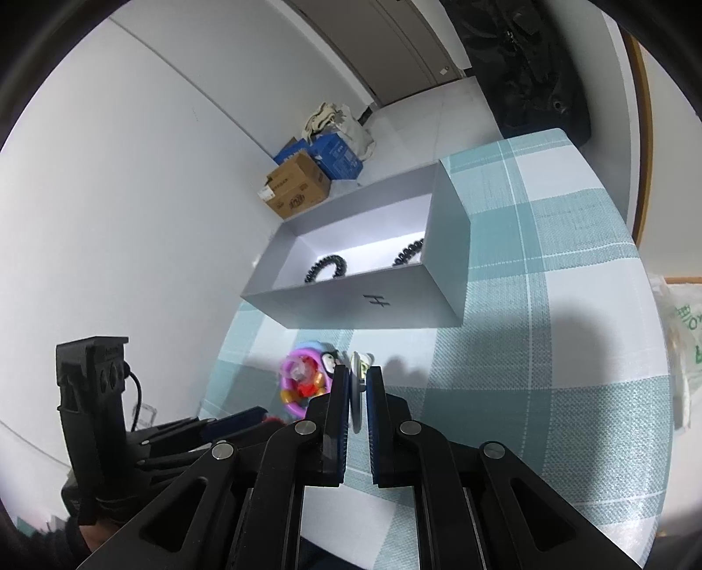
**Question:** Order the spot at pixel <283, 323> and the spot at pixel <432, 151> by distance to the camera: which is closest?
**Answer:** spot at pixel <283, 323>

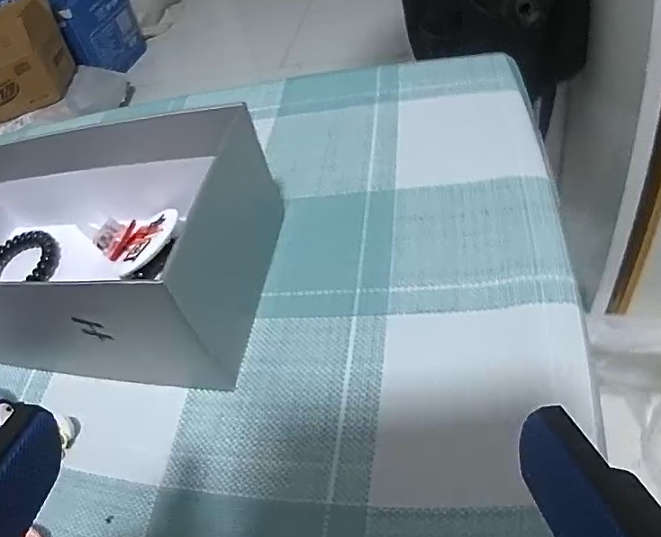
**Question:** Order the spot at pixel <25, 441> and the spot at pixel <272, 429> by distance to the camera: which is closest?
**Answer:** spot at pixel <25, 441>

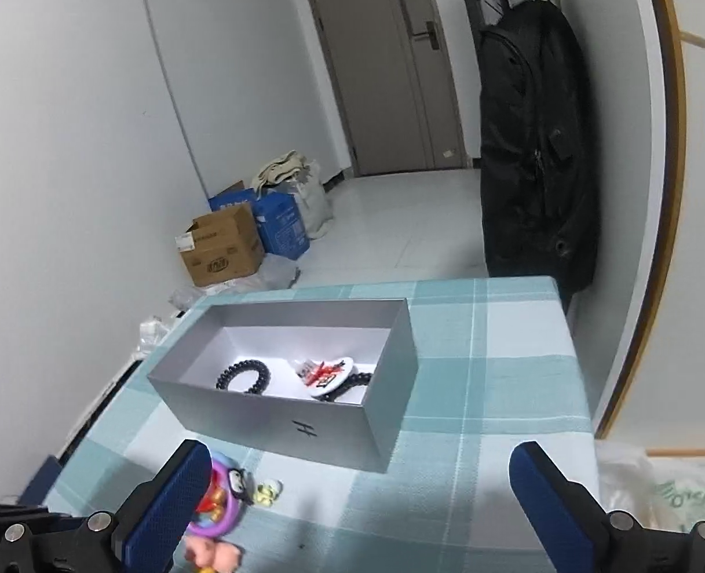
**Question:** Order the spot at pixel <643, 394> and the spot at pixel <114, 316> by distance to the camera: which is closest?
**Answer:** spot at pixel <643, 394>

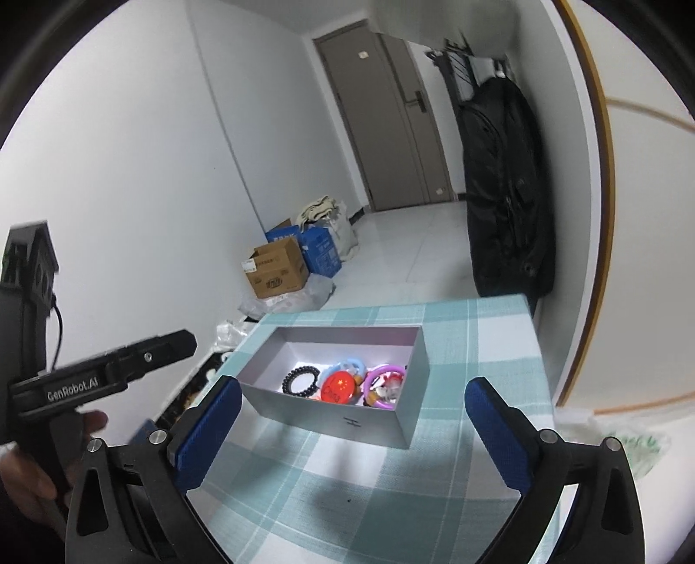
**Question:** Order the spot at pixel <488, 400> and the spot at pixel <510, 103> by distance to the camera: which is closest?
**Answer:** spot at pixel <488, 400>

